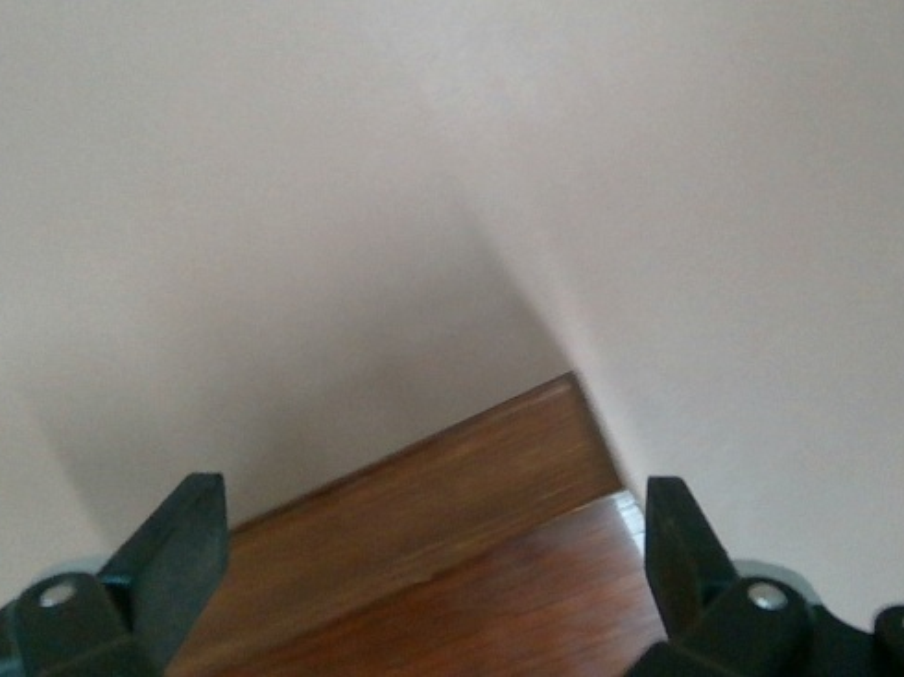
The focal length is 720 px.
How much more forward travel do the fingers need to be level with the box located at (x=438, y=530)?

0.228 metres

